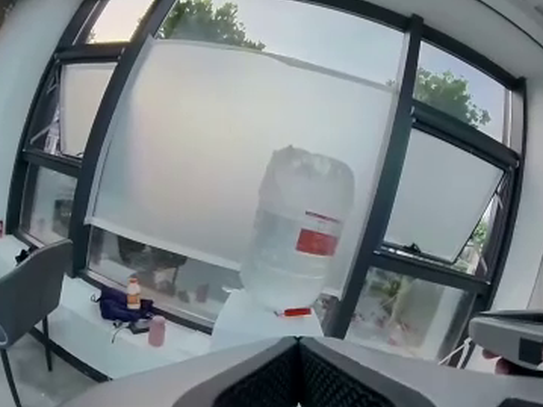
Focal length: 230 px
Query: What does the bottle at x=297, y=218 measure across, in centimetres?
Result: 22.9 centimetres
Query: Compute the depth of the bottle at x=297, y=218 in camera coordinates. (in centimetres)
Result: 54.5 centimetres
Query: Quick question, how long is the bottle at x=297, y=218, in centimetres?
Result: 41.7 centimetres
